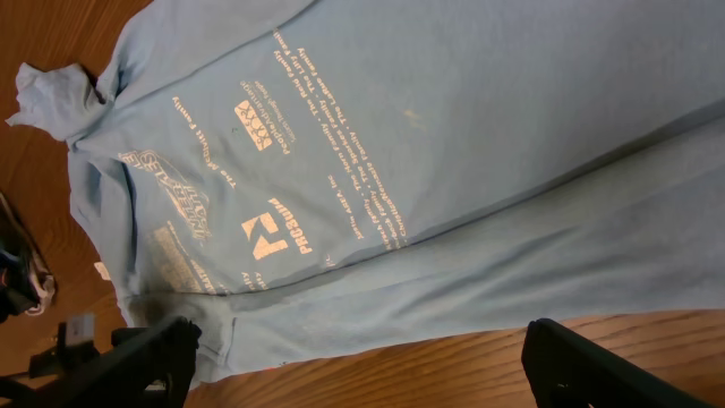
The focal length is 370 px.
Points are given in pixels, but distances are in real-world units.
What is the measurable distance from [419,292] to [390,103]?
0.143m

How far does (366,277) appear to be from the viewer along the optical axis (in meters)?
0.299

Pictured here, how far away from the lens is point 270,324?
372 mm

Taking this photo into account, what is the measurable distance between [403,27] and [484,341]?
8.93 inches

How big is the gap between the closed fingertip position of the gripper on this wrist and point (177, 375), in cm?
4.4

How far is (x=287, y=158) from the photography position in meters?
0.291

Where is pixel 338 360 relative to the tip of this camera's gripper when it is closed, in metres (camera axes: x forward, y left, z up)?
(0.257, 0.020, -0.117)

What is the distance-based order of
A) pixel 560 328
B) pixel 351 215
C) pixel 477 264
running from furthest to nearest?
1. pixel 351 215
2. pixel 477 264
3. pixel 560 328

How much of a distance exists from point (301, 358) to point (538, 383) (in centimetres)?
32.1

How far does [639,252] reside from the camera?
0.209m

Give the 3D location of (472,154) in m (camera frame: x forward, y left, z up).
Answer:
(0.230, -0.071, 0.030)

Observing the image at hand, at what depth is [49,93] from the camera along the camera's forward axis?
36.9cm

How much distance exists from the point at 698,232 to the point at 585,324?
0.275 ft

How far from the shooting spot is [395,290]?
291 mm

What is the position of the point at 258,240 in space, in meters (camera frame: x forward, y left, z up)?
(0.338, 0.092, -0.035)

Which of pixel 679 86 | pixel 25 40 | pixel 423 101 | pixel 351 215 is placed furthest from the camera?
pixel 25 40

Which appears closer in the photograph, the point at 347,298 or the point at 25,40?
the point at 347,298

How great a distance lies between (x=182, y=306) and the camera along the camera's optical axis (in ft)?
1.411

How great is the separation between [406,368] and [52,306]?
2.072 feet

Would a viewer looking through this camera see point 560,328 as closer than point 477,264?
Yes

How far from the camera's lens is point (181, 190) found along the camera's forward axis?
1.178 feet

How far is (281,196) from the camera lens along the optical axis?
1.010 ft

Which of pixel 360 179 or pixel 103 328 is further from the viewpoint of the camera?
pixel 103 328

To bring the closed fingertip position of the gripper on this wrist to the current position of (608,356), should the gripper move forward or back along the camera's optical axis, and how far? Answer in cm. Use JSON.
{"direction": "back", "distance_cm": 2.5}

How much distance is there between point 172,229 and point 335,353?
213 millimetres

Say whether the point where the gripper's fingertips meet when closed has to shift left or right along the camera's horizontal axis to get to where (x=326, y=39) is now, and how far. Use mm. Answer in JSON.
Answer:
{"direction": "left", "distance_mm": 21}

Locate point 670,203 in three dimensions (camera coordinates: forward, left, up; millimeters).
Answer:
(194, -166, 0)
